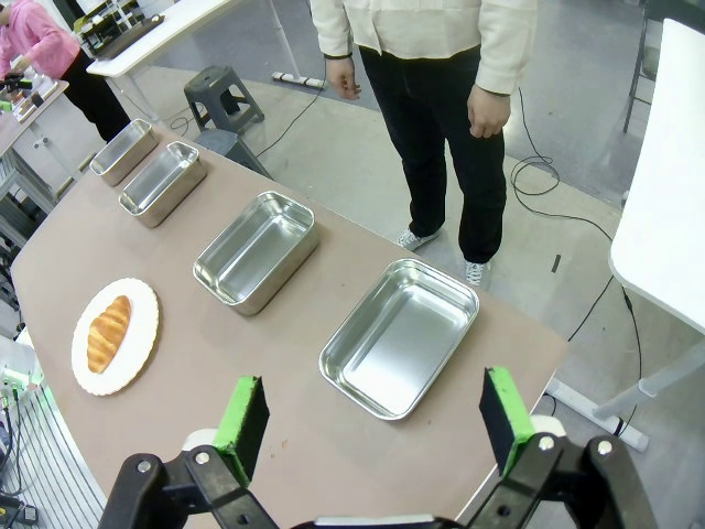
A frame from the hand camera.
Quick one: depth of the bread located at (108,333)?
58.0 cm
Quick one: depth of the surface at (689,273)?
44.4 cm
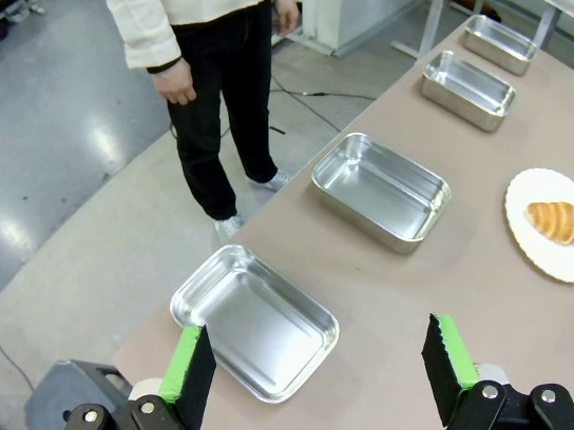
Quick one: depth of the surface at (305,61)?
219.4 cm
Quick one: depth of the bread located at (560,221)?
51.2 cm
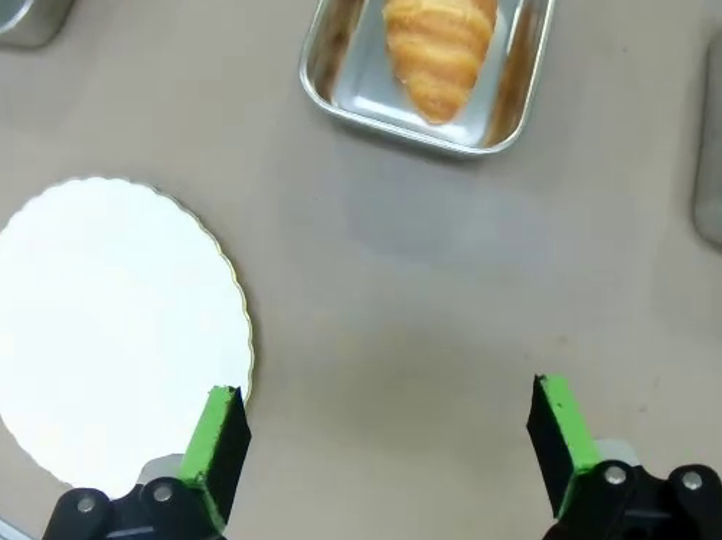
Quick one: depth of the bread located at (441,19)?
27.2 cm
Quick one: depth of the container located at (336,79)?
31.5 cm
